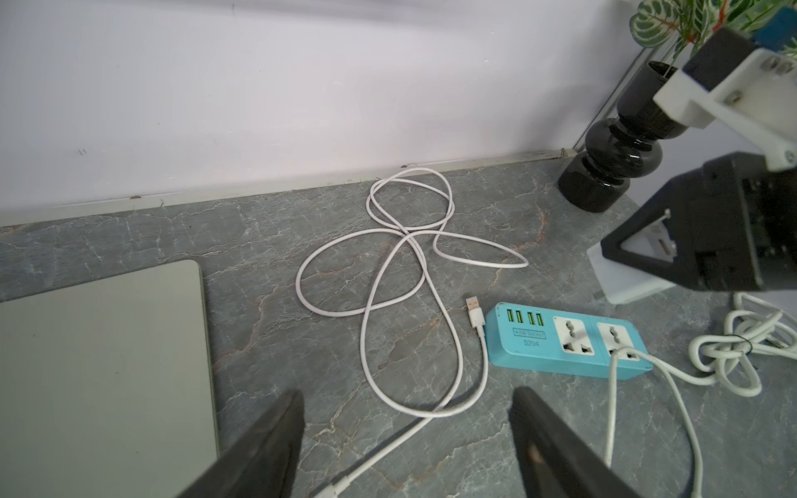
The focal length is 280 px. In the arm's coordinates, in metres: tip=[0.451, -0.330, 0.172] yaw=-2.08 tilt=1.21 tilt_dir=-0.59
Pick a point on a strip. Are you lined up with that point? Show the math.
Strip: at (565, 341)
Spot straight below the gripper: (359, 461)
Offset right in the picture ≈ 0.187 m
Offset up in the picture ≈ 0.088 m
Picture right, in the arm's axes = (cos(yaw), sin(yaw)) = (cos(-2.08), sin(-2.08)) = (-0.487, -0.873)
Picture up, in the arm's axes = (-sin(yaw), cos(yaw)) = (0.873, -0.487)
Move = offset right * picture right + offset up * picture up = 0.187 * (-0.487, -0.873) + 0.088 * (0.873, -0.487) = (-0.014, -0.206) m
New position = tip + move = (0.451, -0.330) + (-0.014, -0.206) = (0.437, -0.536) m
Distance to move = sqrt((-0.014)^2 + (-0.206)^2) = 0.206 m
Lined up (within 0.02 m)? 0.206 >= 0.02, so no
